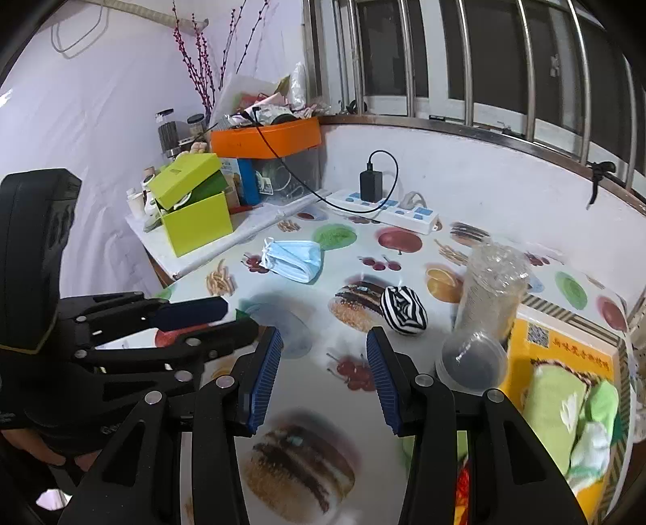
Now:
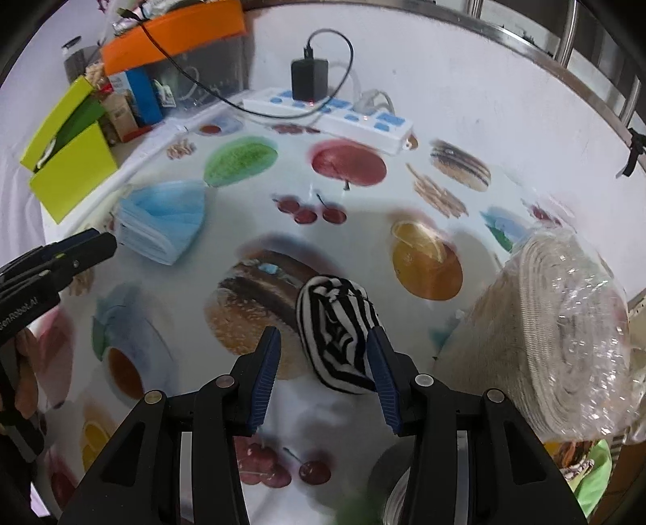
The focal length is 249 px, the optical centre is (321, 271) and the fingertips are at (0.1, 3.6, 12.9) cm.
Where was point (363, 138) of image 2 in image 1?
[408, 225]
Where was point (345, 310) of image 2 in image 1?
[406, 293]
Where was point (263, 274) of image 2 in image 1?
[360, 290]
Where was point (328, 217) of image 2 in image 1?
[391, 267]
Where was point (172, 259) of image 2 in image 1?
[308, 280]
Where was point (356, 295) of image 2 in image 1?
[410, 290]
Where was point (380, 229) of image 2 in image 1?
[420, 272]
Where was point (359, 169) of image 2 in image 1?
[406, 244]
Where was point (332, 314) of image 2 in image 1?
[400, 296]
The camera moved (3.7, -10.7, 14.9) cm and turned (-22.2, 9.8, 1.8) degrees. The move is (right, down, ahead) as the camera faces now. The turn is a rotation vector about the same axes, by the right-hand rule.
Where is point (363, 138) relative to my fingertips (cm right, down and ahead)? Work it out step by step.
In image 1: (408, 225)
Lens distortion: too large to triangulate
Depth by eye ≈ 27.5 cm
Right of the camera ≈ 5.3 cm
Down from the camera ≈ -16.5 cm
Offset = (right, down, depth) - fingertips = (5.3, -16.5, 27.5) - (0.1, 3.6, 12.9) = (5.2, -20.1, 14.6) cm
Would closing now pinch that exact spot? no
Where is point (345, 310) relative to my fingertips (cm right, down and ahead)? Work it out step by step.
In image 1: (406, 293)
Lens distortion: small
Without the rotation = (406, 293) rotated by (22.2, -9.8, -1.8) degrees = (362, 193)
Disparity in y = 193 - 310 = -117 px
Pixels from centre = 193 - 271 = -78 px
Depth = (focal length * move down - pixels from centre * move ahead) / disparity = (249 * (-10.7) - (-78) * 14.9) / (-117) = (-2664.3 - (-1162.2)) / (-117) = -1502.1 / (-117) = 12.8 cm
Right of the camera = (x - centre x) * depth / focal length = (345 - 321) * 12.8 / 249 = 1.2 cm
Down from the camera = (y - centre y) * depth / focal length = (310 - 271) * 12.8 / 249 = 2.0 cm
Offset = (right, down, depth) - fingertips = (1.2, 2.0, 12.8) - (0.1, 3.6, 12.9) = (1.1, -1.6, -0.1) cm
Would closing now pinch that exact spot? maybe
